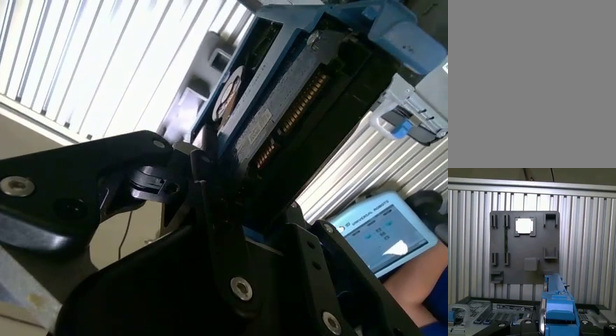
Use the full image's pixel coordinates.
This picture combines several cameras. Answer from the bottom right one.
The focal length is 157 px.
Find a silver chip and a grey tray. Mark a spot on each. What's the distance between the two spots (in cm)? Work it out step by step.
Silver chip: at (523, 226), depth ≈ 44.2 cm
Grey tray: at (518, 250), depth ≈ 45.9 cm
Offset in the image plane ≈ 7.1 cm
Depth offset = 45.9 - 44.2 = 1.7 cm
Distance = √(offset in the image plane² + depth offset²) = √(7.1² + 1.7²) = 7.3 cm
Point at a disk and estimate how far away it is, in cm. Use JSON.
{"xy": [559, 326], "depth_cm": 10.5}
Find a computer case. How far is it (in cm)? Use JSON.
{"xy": [475, 311], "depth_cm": 38.5}
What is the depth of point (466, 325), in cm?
31.8
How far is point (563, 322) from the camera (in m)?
0.11
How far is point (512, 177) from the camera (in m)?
1.25
